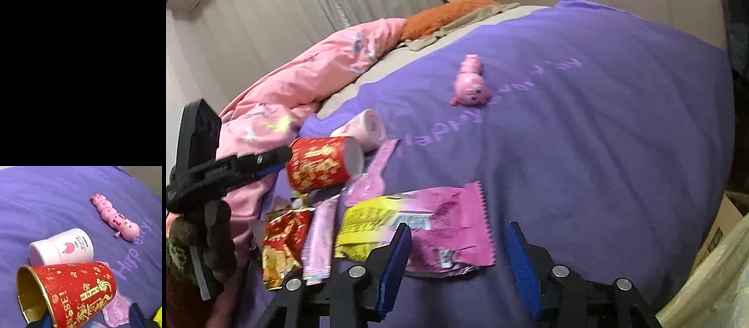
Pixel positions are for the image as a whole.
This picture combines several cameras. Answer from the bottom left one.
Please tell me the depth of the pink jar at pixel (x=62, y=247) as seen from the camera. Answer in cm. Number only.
17.3
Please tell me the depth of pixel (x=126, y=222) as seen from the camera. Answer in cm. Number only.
28.9
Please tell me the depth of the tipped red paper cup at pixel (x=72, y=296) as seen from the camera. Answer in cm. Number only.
11.1
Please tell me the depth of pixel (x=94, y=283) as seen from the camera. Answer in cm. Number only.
13.3
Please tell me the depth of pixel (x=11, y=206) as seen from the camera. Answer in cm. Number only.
24.4
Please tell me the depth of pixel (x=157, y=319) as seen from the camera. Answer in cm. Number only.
16.9
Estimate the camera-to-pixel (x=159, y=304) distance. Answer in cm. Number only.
20.7
